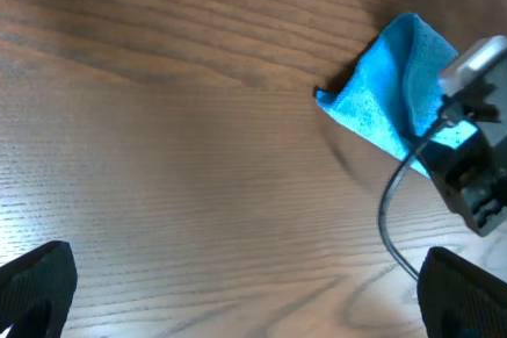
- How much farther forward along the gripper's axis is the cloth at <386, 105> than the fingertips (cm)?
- 24.0 cm
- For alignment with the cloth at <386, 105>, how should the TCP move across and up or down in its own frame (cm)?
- 12.7 cm right / 5.6 cm down
